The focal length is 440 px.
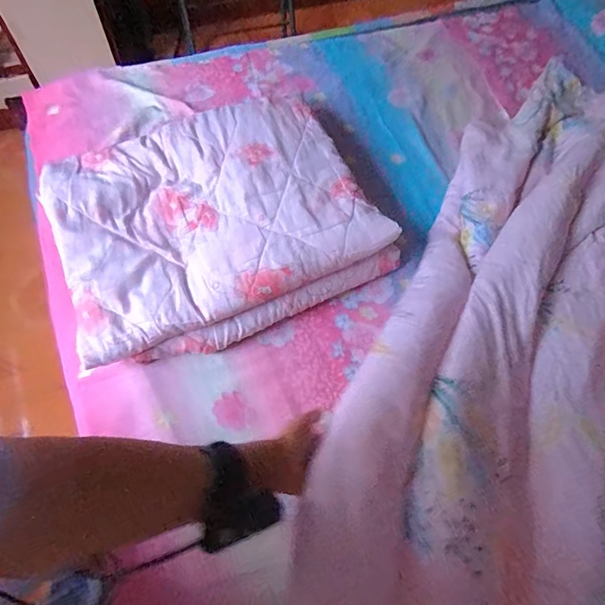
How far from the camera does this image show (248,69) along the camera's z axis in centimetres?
112.0

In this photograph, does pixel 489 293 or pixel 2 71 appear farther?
pixel 2 71

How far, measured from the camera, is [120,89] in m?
1.022

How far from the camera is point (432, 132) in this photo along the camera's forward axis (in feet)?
3.323

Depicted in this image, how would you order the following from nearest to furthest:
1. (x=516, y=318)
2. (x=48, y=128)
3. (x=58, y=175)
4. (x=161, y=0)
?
(x=516, y=318) < (x=58, y=175) < (x=48, y=128) < (x=161, y=0)

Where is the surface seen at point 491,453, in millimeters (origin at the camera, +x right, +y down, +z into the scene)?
(241, 192, 556)

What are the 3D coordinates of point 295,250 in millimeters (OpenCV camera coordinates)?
(-11, -87, 734)

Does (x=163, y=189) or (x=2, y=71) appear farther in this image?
(x=2, y=71)

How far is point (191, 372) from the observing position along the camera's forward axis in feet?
2.479

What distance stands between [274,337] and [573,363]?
497 mm

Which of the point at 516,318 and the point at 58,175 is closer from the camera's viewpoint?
the point at 516,318

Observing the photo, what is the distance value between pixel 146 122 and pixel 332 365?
692 mm

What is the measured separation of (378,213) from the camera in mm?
793

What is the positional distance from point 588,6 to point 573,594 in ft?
4.795

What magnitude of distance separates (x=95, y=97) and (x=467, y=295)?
3.047 ft

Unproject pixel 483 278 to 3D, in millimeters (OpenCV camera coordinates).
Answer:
(311, -42, 748)

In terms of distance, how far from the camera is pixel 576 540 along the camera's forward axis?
1.742 feet

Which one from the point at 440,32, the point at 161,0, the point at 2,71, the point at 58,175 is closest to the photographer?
the point at 58,175

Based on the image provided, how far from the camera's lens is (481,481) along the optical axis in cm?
51.4

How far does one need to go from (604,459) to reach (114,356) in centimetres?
73.4

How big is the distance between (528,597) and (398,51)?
120.1cm

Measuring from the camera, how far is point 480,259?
0.783 meters

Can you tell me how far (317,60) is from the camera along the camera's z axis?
1.099 metres
